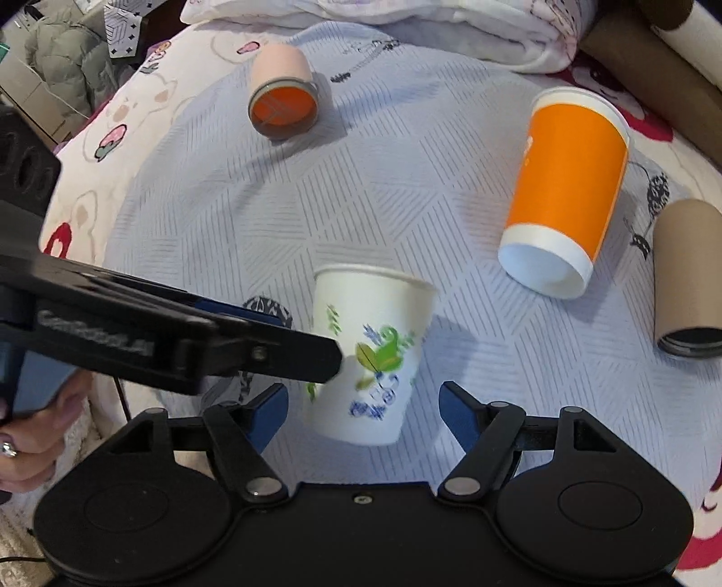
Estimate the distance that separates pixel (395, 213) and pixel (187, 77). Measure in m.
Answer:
0.43
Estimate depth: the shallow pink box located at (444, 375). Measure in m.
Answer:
no shallow pink box visible
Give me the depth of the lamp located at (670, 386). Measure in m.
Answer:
lamp not found
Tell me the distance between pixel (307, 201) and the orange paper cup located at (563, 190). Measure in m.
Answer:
0.19
